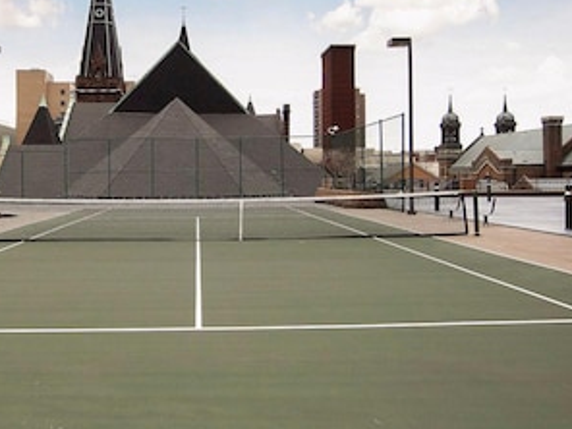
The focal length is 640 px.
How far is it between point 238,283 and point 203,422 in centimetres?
579

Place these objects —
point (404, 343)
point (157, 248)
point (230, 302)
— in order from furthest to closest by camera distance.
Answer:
point (157, 248) > point (230, 302) > point (404, 343)

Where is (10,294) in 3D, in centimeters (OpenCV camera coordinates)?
(-400, 116, 898)

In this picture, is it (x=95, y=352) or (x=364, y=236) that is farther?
(x=364, y=236)

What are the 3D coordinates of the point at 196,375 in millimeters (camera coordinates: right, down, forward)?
(-793, 1375, 5563)

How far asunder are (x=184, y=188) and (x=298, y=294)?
29.3 metres

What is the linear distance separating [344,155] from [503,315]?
26.9 m

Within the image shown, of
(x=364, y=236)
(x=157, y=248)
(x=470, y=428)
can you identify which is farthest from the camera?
(x=364, y=236)

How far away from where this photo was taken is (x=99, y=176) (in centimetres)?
3820

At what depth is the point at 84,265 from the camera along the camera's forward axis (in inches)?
477

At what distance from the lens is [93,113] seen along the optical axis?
63482 millimetres

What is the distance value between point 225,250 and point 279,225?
803 cm

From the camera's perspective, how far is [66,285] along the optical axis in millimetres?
9903

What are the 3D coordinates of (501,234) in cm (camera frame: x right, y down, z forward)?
(585, 51, 1883)

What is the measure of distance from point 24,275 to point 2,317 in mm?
3475

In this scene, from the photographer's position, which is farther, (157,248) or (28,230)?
(28,230)

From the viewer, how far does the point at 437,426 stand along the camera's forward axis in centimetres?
465

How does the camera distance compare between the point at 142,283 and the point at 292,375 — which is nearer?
the point at 292,375

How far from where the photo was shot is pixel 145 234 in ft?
62.3

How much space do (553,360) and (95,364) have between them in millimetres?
4168

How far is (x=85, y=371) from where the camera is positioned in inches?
218

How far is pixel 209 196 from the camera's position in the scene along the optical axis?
37631 millimetres

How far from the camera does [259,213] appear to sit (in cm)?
3055
